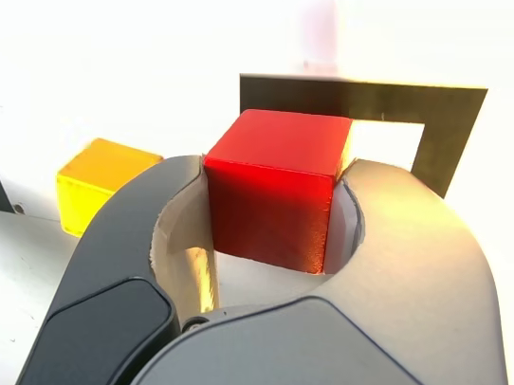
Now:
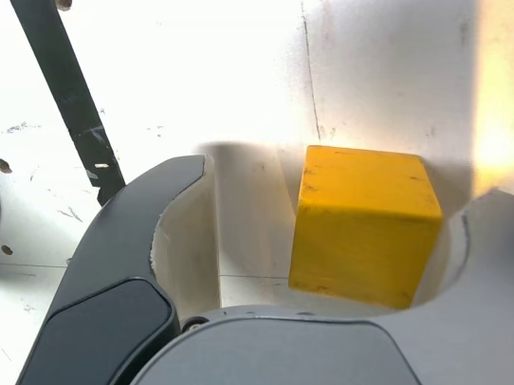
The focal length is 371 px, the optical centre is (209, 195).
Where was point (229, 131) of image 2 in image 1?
[47, 119]
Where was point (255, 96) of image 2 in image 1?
[59, 99]
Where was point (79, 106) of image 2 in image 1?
out of view
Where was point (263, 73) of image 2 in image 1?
[62, 85]
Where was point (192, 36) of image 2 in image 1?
[15, 51]
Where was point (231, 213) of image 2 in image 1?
hidden
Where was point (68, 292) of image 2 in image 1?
on the gripper
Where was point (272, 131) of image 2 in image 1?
[73, 124]
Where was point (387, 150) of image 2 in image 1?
[142, 149]
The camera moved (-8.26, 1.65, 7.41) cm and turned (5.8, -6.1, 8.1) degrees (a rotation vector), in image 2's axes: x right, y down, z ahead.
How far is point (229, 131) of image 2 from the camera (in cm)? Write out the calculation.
Match in image 1: (47, 119)
Lens distortion: small
With the camera's turn undone = (47, 119) rotated by (-5.8, 6.1, -8.1) degrees = (88, 179)
Shift in x = 88 - 229 = -141 px
Pixels from centre = 88 - 209 = -121 px
Depth = (focal length * move right - pixels from centre * move ahead) / shift = (371 * (-8.26) - (-121) * 7.41) / (-141) = (-3064.46 - (-896.61)) / (-141) = -2167.85 / (-141) = 15.4 cm
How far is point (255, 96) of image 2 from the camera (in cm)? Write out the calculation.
Match in image 1: (59, 99)
Lens distortion: small
With the camera's turn undone = (59, 99) rotated by (-5.8, 6.1, -8.1) degrees = (97, 159)
Shift in x = 97 - 255 = -158 px
Pixels from centre = 97 - 209 = -112 px
Depth = (focal length * move right - pixels from centre * move ahead) / shift = (371 * (-8.26) - (-112) * 7.41) / (-158) = (-3064.46 - (-829.92)) / (-158) = -2234.54 / (-158) = 14.1 cm
